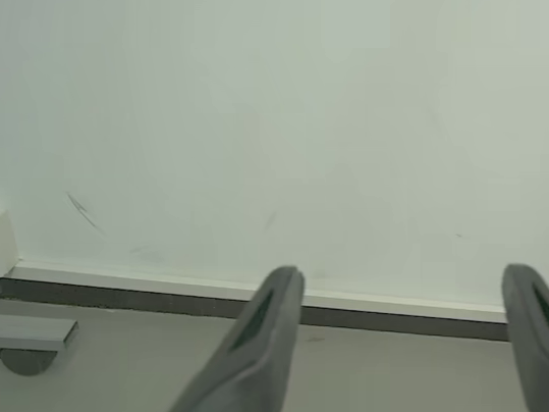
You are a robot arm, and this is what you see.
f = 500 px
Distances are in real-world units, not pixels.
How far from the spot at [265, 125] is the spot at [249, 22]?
0.126 meters.
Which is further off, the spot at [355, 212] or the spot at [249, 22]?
The spot at [355, 212].
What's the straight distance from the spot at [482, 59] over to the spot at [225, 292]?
0.509 meters.
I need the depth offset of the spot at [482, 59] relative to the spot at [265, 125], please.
-0.089 meters.
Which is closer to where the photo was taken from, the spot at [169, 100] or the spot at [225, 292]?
The spot at [169, 100].
